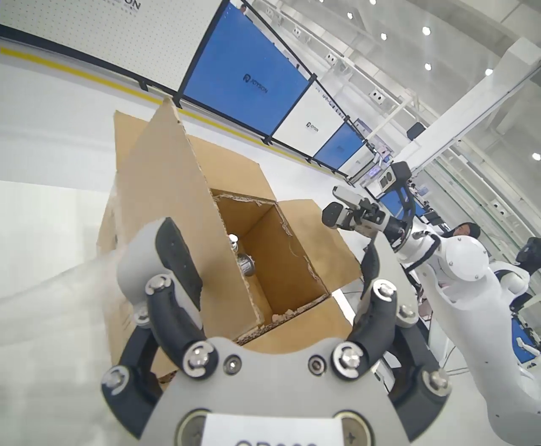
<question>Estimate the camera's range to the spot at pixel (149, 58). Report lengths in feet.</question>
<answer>5.4 feet.</answer>
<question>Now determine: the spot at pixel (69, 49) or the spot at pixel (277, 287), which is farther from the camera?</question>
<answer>The spot at pixel (69, 49).</answer>
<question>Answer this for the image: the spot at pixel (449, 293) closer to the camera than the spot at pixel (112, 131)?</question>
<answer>Yes.</answer>
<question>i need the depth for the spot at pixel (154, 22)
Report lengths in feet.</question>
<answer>4.8 feet.</answer>
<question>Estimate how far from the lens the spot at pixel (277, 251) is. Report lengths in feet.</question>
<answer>1.6 feet.</answer>
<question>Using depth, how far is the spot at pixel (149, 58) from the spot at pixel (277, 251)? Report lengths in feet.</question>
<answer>7.2 feet.</answer>
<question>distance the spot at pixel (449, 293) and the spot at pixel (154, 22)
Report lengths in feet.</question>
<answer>7.9 feet.</answer>
